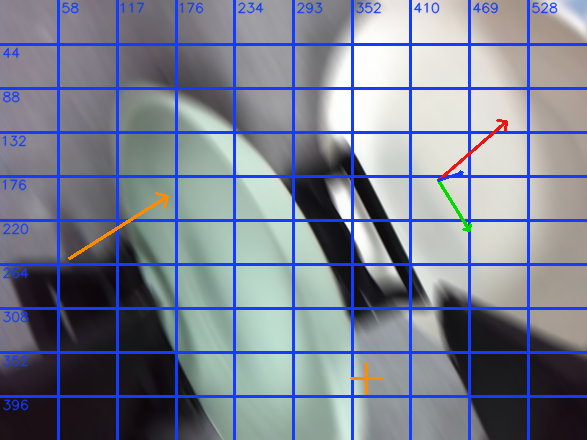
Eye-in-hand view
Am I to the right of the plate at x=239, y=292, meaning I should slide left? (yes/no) yes
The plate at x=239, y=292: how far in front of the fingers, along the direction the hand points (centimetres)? 7.9 centimeters
